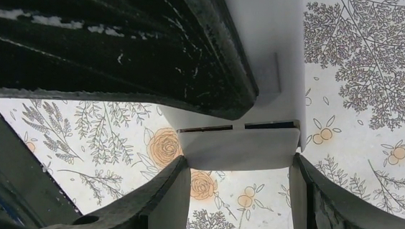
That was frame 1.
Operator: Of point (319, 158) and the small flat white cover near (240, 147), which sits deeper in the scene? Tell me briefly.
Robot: Point (319, 158), I'd say.
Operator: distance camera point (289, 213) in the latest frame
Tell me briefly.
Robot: Roughly 0.262 metres from the viewpoint.
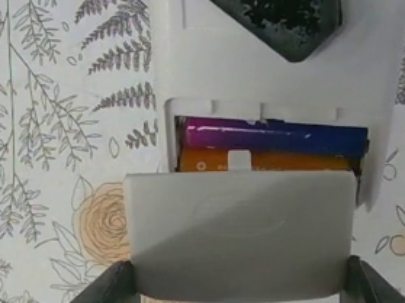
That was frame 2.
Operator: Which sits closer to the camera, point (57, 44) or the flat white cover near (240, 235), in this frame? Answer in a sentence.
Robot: That would be the flat white cover near (240, 235).
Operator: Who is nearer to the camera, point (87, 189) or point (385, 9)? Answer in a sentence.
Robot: Point (385, 9) is nearer.
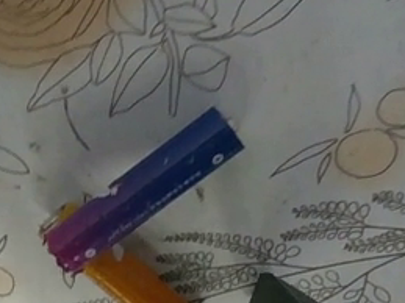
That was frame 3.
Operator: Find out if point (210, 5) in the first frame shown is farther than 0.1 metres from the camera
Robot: no
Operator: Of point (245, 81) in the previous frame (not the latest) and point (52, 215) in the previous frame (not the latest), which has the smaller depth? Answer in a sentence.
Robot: Point (245, 81) in the previous frame (not the latest) sits closer.
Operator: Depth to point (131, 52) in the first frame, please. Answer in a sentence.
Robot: It's 0.078 metres away.
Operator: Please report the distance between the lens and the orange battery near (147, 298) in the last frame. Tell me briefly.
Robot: Close to 0.148 metres.
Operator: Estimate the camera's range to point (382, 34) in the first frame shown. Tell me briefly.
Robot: Looks like 0.223 metres.
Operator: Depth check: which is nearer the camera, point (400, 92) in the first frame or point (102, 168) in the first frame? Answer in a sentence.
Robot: Point (400, 92) in the first frame sits closer.
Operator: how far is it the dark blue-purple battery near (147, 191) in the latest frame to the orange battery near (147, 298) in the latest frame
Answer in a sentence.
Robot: They're about 0.031 metres apart.
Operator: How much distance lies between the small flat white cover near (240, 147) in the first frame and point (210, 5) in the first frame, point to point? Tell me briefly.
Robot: approx 0.073 metres
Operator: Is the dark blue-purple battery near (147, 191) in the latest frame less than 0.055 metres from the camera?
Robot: no
